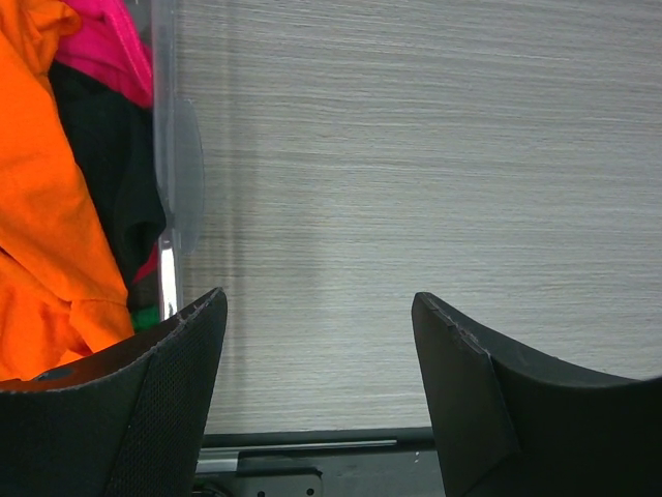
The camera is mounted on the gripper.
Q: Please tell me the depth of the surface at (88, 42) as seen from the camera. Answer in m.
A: 0.262 m or so.
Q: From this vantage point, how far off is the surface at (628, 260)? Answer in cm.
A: Looks like 37.7 cm.
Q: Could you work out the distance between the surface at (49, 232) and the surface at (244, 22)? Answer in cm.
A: About 21.9 cm, straight-line.
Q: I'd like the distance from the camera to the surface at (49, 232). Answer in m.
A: Around 0.218 m.
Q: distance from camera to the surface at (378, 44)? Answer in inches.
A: 13.3 in.
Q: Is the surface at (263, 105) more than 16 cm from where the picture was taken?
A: yes
